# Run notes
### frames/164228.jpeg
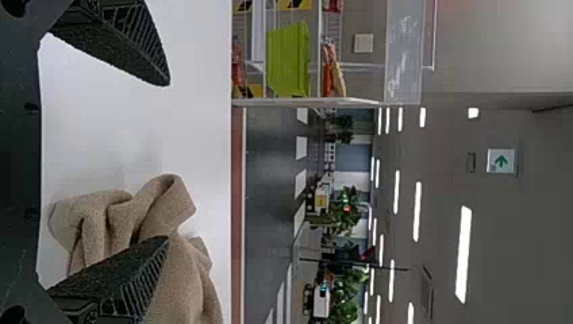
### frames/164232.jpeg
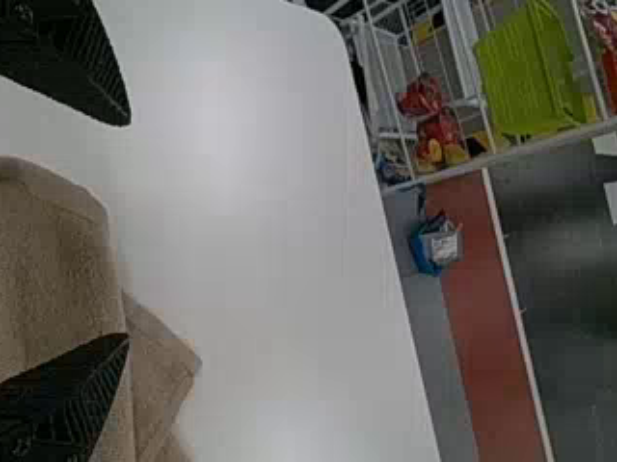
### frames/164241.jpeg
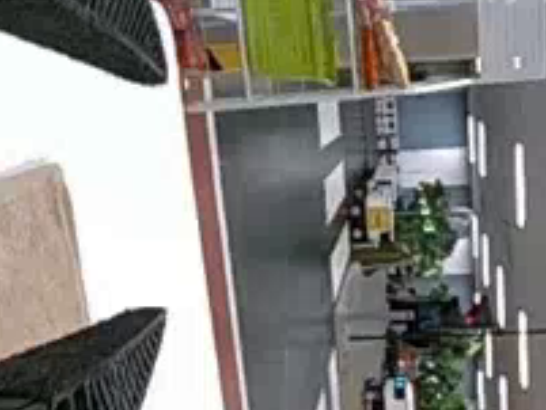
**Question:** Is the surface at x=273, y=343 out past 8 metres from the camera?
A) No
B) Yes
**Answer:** A

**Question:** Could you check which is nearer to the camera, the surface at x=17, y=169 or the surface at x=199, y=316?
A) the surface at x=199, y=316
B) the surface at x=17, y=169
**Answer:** B

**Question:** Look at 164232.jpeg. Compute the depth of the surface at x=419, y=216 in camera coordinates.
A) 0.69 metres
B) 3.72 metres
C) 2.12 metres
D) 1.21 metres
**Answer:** C

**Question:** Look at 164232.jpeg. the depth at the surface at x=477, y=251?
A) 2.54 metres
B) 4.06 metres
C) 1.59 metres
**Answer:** A

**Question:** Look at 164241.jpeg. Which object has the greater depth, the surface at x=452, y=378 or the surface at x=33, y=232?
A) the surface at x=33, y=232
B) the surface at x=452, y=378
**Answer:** B

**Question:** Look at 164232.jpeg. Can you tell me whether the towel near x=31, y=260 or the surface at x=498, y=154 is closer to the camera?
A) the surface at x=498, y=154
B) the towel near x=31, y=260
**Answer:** B

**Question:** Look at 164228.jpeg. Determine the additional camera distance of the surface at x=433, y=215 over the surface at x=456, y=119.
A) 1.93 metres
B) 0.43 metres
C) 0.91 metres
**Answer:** C

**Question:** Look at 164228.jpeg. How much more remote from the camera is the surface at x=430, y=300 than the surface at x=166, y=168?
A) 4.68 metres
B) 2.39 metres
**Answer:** A

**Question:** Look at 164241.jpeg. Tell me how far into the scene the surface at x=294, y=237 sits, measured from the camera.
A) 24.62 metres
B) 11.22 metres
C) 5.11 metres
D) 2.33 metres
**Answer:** C

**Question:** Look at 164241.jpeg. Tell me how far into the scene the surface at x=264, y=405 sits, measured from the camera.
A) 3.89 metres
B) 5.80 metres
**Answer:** A

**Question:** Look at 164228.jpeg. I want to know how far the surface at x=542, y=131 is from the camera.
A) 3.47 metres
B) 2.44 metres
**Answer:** B

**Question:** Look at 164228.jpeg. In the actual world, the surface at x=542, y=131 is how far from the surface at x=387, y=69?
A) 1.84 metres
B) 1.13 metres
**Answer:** A

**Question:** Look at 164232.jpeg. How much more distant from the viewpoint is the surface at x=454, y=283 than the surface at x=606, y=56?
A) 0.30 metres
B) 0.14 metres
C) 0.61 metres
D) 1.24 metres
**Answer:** D

